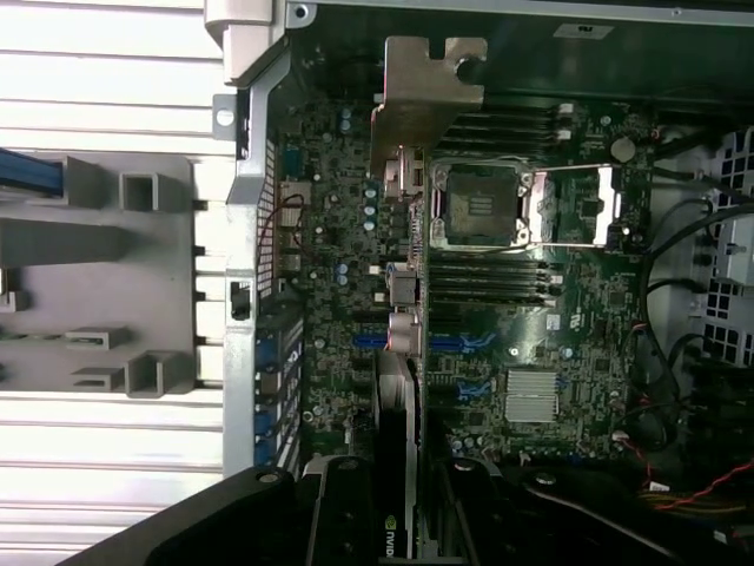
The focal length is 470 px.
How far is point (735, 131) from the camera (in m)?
0.38
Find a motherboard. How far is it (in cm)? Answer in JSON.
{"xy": [527, 311], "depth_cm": 39.2}
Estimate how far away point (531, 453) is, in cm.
40.4
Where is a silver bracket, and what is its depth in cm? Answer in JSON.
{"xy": [425, 91], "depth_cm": 10.9}
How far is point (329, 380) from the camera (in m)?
0.40
